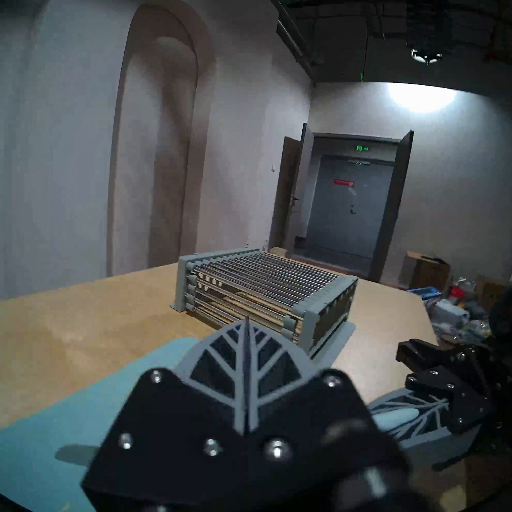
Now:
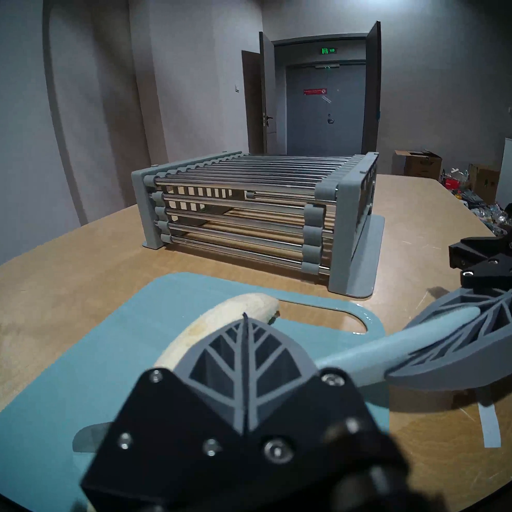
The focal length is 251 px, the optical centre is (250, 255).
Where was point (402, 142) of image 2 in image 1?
[417, 243]
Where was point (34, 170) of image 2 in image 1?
[82, 199]
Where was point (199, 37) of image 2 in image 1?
[251, 121]
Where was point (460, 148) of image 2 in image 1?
[471, 258]
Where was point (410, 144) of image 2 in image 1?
[424, 246]
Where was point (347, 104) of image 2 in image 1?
[371, 199]
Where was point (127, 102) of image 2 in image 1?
[177, 162]
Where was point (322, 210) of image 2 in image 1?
[295, 321]
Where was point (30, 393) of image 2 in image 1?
[88, 390]
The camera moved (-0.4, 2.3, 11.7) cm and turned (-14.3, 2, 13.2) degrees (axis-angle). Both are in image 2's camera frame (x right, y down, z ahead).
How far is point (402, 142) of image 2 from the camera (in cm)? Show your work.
Same point in image 1: (417, 243)
Lens distortion: too large to triangulate
Depth by eye ≈ 328.1 cm
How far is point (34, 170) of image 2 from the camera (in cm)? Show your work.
Same point in image 1: (82, 199)
Lens distortion: too large to triangulate
Depth by eye ≈ 101.2 cm
